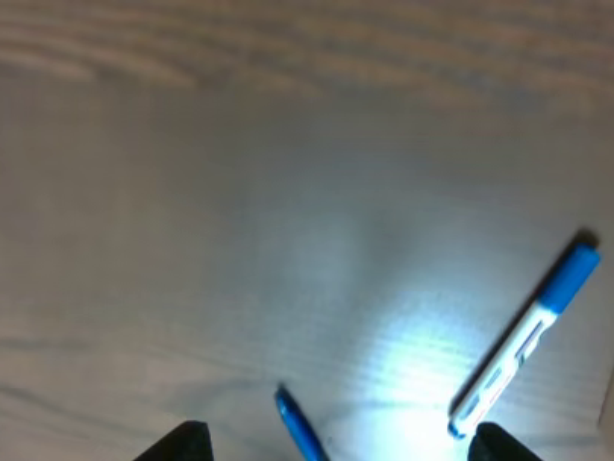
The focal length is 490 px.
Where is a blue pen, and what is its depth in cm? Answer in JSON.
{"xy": [563, 287], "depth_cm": 26.1}
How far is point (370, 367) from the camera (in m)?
0.314
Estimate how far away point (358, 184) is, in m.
0.273
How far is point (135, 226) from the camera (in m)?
0.309
